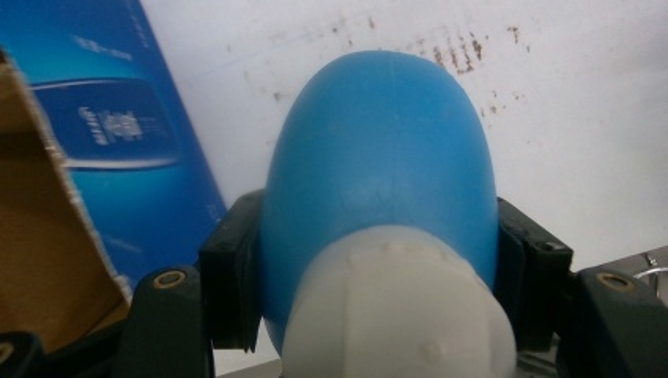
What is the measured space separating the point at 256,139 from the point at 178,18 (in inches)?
4.79

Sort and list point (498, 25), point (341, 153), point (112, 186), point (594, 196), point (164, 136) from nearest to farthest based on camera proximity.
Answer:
point (341, 153)
point (112, 186)
point (164, 136)
point (498, 25)
point (594, 196)

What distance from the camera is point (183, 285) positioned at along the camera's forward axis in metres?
0.067

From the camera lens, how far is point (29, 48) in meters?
0.162

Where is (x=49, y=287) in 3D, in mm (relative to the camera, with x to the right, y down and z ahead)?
(-202, 70, 240)

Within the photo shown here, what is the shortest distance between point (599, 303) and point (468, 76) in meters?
0.279

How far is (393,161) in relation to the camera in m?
0.075

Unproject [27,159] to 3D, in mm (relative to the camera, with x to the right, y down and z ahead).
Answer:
(-223, -22, 247)

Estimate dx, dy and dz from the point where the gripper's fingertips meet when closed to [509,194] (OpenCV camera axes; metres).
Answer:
(0.159, -0.003, 0.214)

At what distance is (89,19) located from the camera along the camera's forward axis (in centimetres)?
21.3

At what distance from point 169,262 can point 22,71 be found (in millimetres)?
123

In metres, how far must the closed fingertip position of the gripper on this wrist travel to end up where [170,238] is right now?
0.167

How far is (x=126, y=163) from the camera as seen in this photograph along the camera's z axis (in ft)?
0.674

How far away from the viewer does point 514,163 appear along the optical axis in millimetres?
320

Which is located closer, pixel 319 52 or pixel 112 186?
pixel 112 186

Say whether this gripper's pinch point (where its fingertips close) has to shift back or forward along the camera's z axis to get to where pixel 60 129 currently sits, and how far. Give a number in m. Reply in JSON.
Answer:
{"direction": "forward", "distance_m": 0.051}

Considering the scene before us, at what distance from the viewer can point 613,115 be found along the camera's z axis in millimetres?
309

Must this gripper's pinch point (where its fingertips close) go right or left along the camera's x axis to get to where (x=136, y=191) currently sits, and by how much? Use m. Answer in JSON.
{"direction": "left", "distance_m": 0.130}

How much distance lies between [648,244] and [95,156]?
18.56 inches

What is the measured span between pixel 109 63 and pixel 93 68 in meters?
0.018

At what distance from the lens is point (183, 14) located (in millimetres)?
293

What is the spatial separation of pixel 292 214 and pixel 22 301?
10.11 inches

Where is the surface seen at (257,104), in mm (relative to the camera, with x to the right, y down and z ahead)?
(-70, -77, 310)

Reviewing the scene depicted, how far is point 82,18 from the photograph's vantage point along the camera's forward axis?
208 millimetres

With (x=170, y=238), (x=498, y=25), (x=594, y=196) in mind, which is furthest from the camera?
(x=594, y=196)

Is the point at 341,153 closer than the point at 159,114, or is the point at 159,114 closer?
the point at 341,153

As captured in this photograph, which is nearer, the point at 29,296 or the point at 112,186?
the point at 112,186
